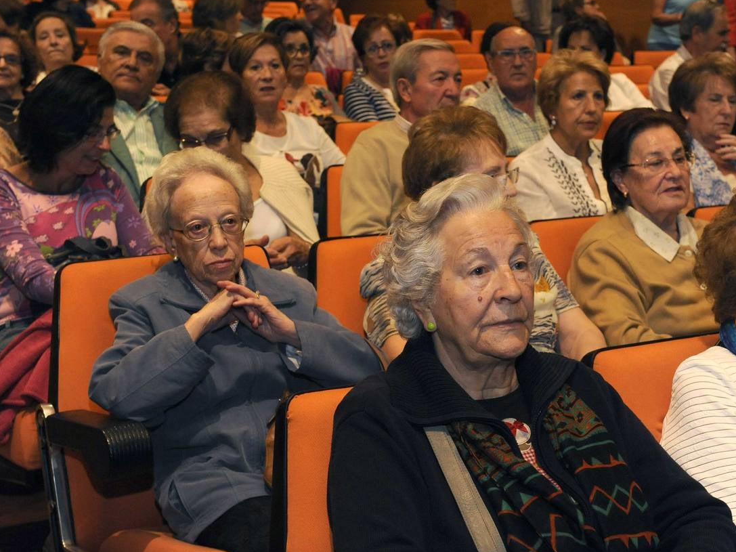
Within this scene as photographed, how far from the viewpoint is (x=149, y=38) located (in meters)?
3.88

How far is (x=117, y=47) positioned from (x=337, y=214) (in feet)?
3.44

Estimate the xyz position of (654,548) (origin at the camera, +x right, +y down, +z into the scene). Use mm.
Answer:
(418, 398, 1576)

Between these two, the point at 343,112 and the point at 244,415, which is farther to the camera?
the point at 343,112

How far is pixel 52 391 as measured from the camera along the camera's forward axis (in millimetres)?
2140

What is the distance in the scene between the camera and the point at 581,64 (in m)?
3.80

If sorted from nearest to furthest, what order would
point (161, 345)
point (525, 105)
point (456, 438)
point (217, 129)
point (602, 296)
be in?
1. point (456, 438)
2. point (161, 345)
3. point (602, 296)
4. point (217, 129)
5. point (525, 105)

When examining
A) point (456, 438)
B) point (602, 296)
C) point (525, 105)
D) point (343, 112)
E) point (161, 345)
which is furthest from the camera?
point (343, 112)

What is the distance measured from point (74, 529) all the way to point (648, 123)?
67.1 inches

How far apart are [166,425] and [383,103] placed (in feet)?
11.1

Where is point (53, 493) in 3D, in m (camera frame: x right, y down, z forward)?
(-0.60, 0.41, 2.05)

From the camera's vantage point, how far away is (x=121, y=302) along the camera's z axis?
2.10m

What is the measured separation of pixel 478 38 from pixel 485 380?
285 inches

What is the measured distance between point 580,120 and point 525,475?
7.30 feet

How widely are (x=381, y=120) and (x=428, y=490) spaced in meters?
3.85

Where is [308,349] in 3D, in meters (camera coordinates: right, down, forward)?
(-0.11, 0.14, 2.06)

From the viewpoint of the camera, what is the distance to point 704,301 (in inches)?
102

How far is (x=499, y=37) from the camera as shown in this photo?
4.81 m

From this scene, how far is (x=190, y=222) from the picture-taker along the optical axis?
2172 millimetres

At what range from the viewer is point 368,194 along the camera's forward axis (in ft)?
10.5

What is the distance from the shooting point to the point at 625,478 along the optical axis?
1584 mm

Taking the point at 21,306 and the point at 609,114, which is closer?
the point at 21,306

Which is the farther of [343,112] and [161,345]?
[343,112]
